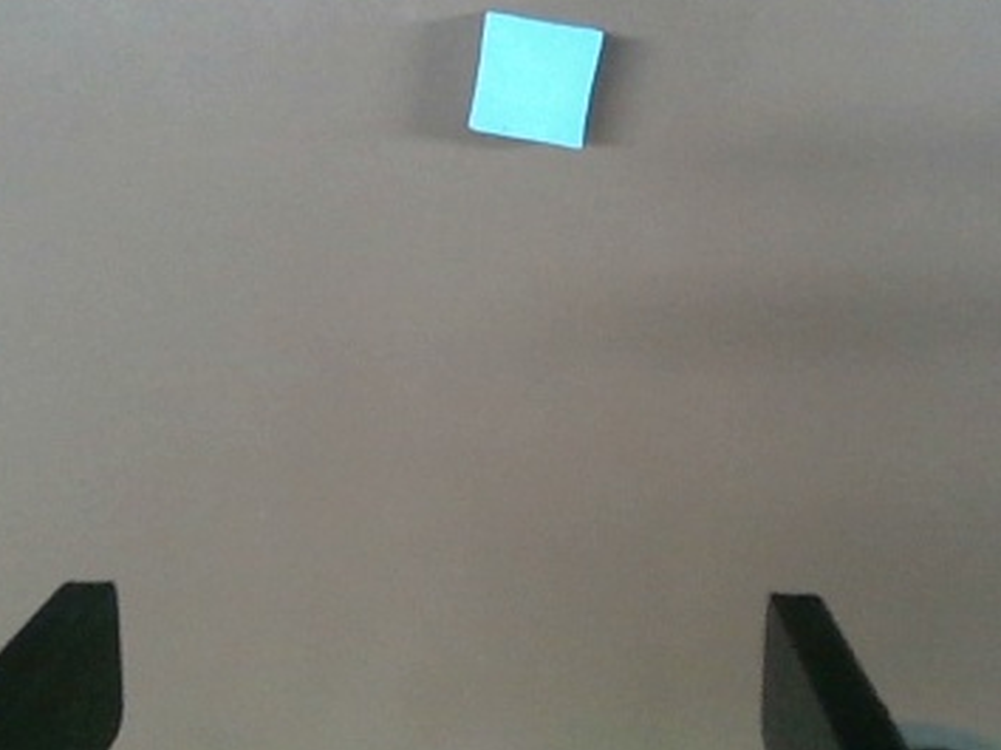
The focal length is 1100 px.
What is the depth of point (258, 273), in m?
0.633
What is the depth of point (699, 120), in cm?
61.7
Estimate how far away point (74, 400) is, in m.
0.649
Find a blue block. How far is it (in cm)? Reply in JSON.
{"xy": [538, 66], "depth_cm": 55.1}
